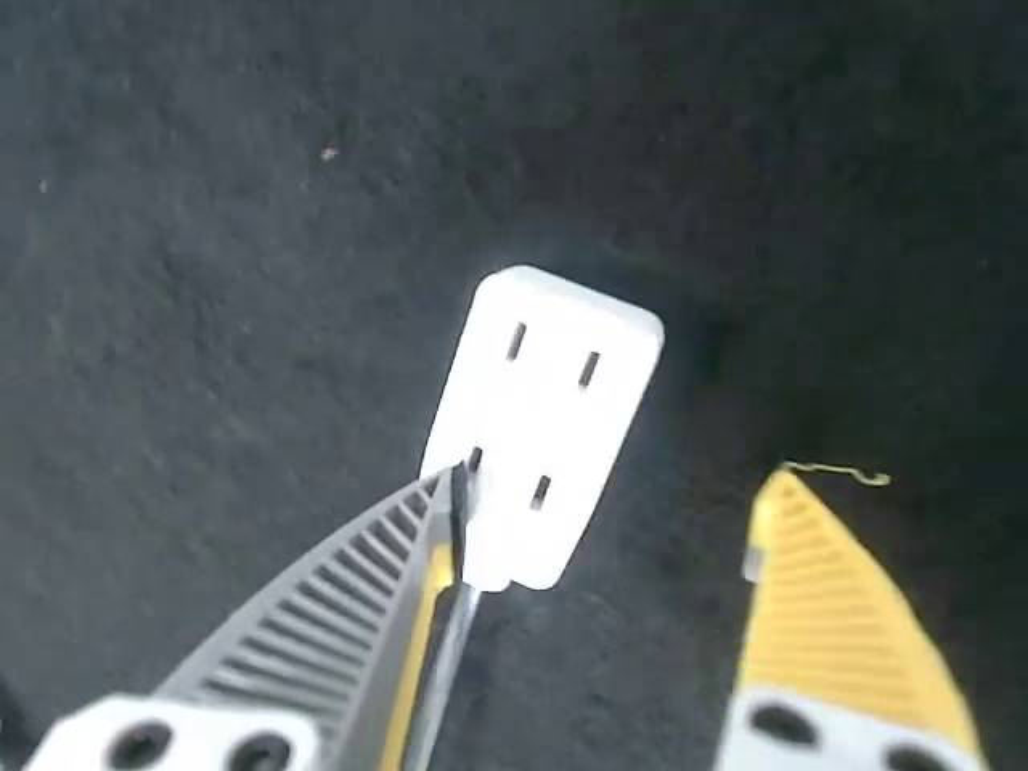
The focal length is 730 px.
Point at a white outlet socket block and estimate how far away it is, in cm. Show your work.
Position in the image: (546, 410)
Edges: (469, 583), (581, 286)
Size in pixels = sqrt((581 - 469)^2 + (583 - 286)^2) = 317 px
Physical size: about 5.5 cm
Depth = focal length * physical size / size in pixels = 730 * 5.5 / 317 = 12.7 cm
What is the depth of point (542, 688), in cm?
15.0
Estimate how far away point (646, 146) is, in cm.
12.9
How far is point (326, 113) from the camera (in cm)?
13.9
